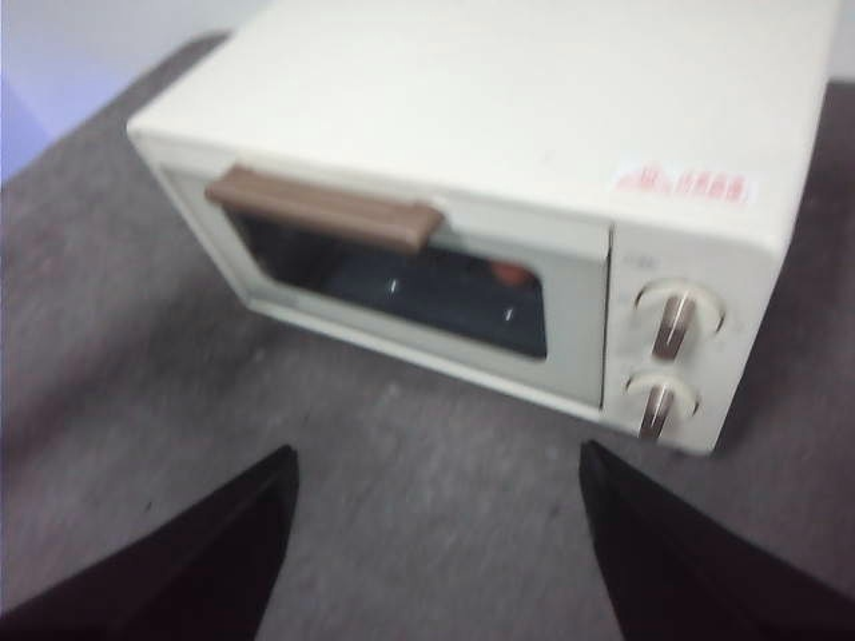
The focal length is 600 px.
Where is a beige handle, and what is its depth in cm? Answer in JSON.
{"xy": [396, 226], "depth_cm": 28.2}
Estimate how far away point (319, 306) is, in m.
0.456
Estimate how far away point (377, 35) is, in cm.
37.9
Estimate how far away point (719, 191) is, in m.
0.242
